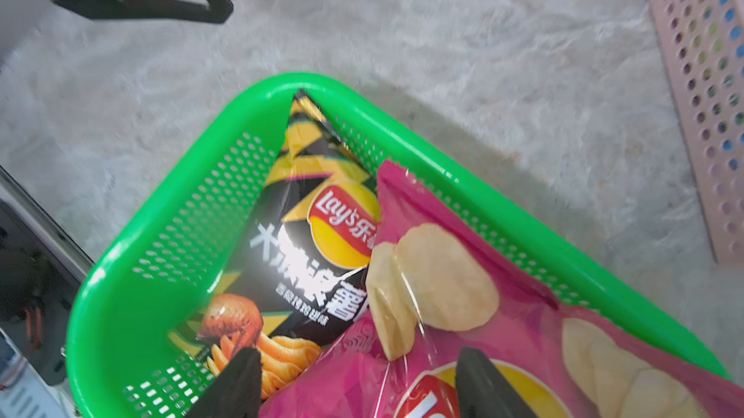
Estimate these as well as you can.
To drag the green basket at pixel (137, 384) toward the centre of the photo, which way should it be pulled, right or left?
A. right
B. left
A

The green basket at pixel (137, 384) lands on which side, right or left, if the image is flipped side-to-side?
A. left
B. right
B

